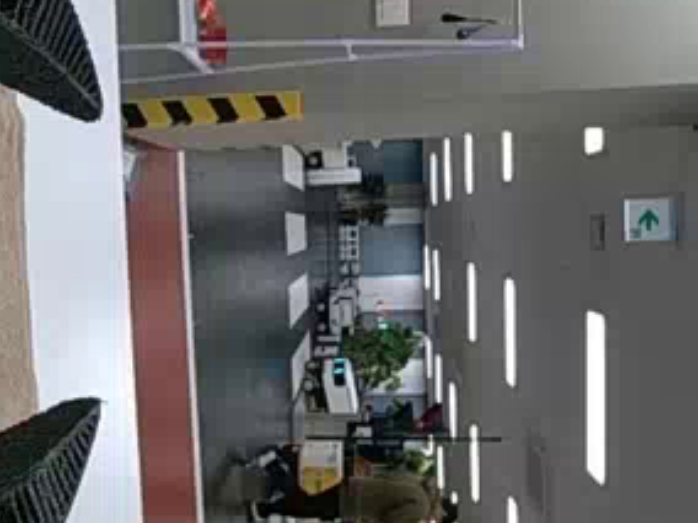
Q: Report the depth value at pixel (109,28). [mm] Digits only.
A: 507
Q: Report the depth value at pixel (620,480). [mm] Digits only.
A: 3706
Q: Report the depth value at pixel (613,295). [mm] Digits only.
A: 3741
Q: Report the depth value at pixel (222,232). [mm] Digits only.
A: 3842
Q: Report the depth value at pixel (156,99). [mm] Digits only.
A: 2039
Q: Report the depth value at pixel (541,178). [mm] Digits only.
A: 5198
